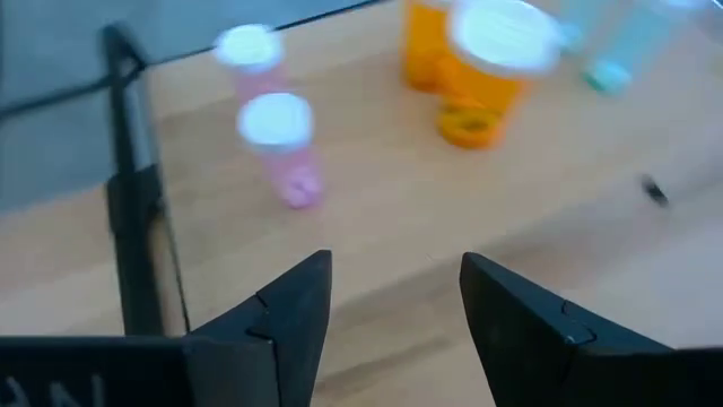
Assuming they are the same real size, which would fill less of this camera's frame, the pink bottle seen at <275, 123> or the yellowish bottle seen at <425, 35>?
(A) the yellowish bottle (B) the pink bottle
A
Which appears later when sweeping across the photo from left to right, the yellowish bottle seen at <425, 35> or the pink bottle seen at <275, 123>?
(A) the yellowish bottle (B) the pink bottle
A
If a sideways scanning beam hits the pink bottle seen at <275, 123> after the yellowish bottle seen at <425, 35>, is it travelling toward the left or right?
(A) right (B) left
B
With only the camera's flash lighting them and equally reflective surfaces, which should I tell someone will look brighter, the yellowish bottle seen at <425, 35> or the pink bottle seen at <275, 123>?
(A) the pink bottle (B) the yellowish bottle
A
